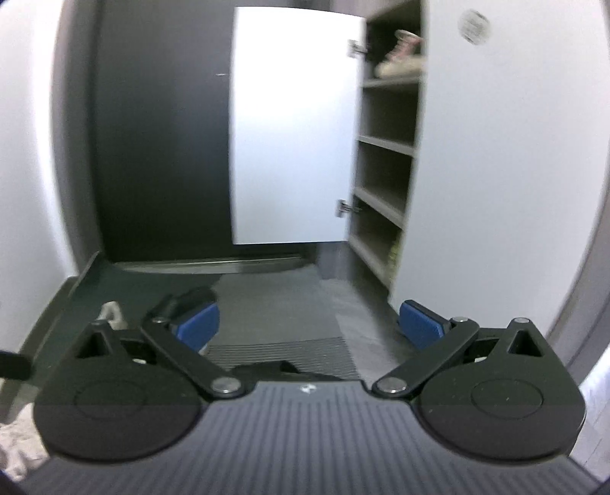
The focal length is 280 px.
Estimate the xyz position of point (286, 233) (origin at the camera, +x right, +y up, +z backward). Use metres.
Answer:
(-0.081, 0.027, -0.898)

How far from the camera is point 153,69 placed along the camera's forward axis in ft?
2.440

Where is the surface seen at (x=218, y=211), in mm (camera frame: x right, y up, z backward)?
(-352, 115, -1016)

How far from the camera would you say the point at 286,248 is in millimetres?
1138

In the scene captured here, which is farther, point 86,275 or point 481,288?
point 86,275

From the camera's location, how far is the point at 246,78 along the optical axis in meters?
0.666

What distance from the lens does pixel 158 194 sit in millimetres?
938

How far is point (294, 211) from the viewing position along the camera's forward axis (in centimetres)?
87.1

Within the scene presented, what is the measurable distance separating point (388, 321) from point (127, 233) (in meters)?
1.029

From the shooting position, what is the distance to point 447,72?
0.352 meters

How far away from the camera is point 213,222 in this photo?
1.031 meters

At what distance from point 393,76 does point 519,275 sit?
0.551m

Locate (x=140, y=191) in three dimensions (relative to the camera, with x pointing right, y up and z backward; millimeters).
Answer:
(-647, 190, -917)

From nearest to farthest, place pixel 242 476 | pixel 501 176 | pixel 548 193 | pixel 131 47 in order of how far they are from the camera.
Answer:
1. pixel 242 476
2. pixel 548 193
3. pixel 501 176
4. pixel 131 47

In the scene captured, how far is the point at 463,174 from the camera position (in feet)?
1.223

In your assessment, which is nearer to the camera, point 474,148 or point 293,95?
point 474,148

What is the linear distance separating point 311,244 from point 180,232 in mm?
514

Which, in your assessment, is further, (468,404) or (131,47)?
(131,47)

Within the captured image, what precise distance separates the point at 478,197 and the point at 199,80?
36.12 inches

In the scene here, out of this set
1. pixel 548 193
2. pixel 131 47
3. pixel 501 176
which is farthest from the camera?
pixel 131 47

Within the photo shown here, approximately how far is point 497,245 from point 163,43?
1.115 metres

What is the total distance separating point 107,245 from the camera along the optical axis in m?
0.963

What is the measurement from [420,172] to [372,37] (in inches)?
19.77
